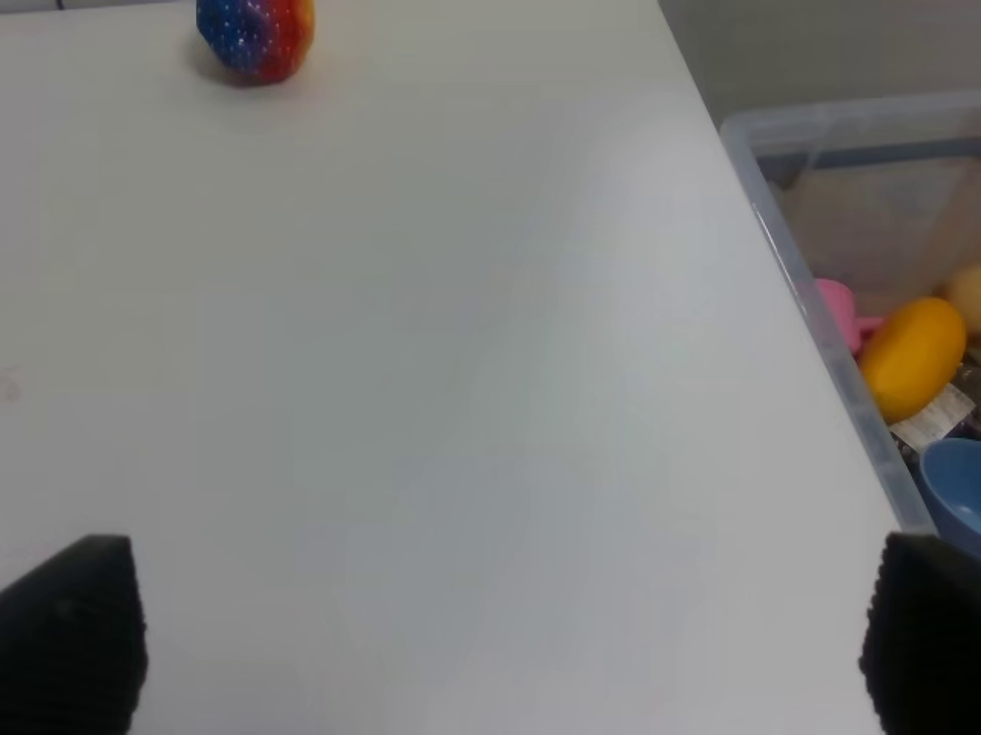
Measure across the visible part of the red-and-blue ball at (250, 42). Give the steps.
Actual size: about 5.7 cm
Opposite edges: (207, 42), (311, 42)
Size in pixels = 311 - 207 = 104 px
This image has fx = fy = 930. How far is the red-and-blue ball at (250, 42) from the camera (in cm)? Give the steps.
Depth = focal length * actual size / size in pixels = 930 * 5.7 / 104 = 51.0 cm
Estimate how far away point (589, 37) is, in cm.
61.2
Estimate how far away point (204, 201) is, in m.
0.510
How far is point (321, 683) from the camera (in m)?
0.364
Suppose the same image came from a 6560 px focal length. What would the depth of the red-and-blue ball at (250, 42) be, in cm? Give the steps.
Depth = focal length * actual size / size in pixels = 6560 * 5.7 / 104 = 359.5 cm
